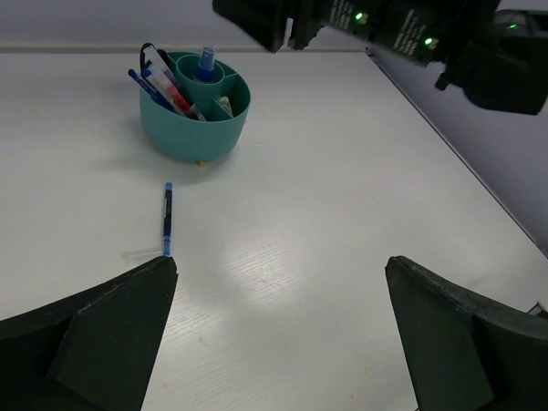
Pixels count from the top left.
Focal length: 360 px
Guess how far the round teal plastic cup at (x=189, y=140) is from the lens. Answer in a sentence. Answer: From the lens, the round teal plastic cup at (x=189, y=140) is about 46.8 centimeters away.
How far left or right of the fingertips is the round teal plastic cup at (x=189, y=140)? Answer in a sentence. Answer: The lateral offset of the round teal plastic cup at (x=189, y=140) from the gripper fingertips is 13.1 centimeters left.
from the fingertips, is the blue pen at (x=155, y=95) under 20 centimeters away
Return a boolean. Answer: False
